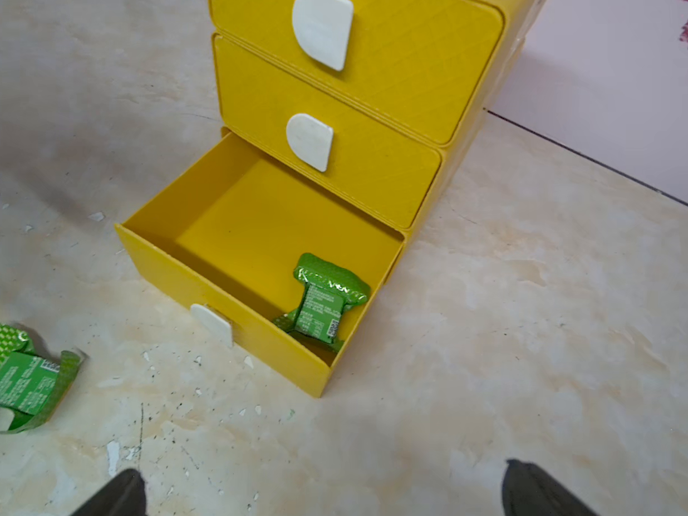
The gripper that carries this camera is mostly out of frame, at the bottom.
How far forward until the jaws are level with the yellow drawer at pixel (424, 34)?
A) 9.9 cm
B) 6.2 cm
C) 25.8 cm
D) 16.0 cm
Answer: D) 16.0 cm
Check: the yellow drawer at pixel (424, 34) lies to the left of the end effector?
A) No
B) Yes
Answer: A) No
